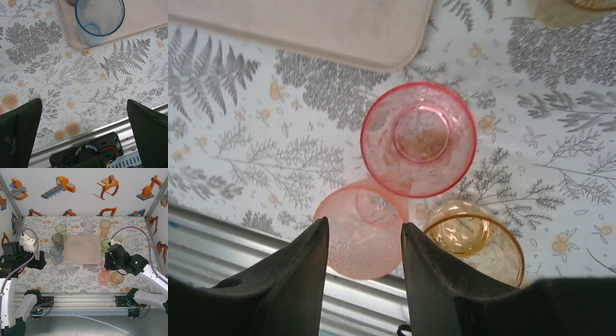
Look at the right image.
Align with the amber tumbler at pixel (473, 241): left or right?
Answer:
Right.
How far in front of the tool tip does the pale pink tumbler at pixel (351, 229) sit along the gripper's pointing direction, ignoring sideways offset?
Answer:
5.0 cm.
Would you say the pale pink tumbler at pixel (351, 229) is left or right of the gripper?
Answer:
Left.
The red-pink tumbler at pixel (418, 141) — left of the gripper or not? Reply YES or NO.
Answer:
NO.
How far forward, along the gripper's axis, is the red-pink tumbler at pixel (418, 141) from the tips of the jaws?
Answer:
15.4 cm.
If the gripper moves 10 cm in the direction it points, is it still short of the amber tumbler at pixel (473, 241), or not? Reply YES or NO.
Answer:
NO.
